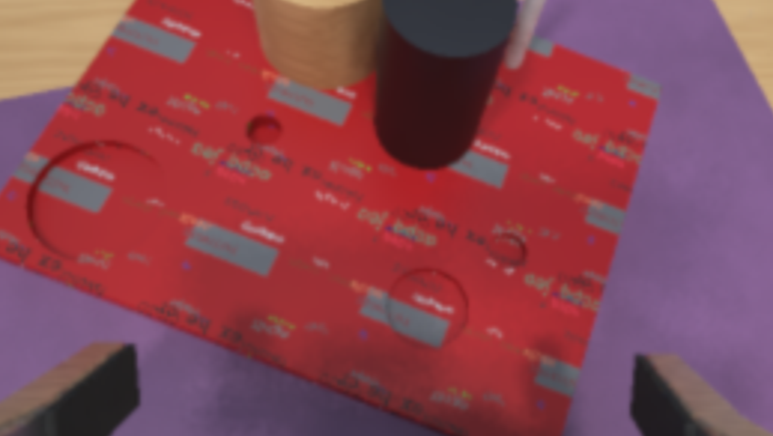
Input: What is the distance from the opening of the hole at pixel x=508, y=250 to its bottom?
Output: 0.4 cm
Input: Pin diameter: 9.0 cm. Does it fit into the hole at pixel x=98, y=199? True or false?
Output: False
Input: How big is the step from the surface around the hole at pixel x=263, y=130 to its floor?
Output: 0.8 cm
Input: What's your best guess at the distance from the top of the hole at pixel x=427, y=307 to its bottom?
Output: 0.4 cm
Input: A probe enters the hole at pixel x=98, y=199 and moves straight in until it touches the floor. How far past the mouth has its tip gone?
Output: 0.5 cm
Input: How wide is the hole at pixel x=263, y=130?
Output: 1.2 cm
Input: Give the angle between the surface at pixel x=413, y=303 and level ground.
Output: 0°
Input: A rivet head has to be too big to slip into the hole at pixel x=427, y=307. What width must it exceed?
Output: 2.6 cm
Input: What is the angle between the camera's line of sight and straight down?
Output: 22°
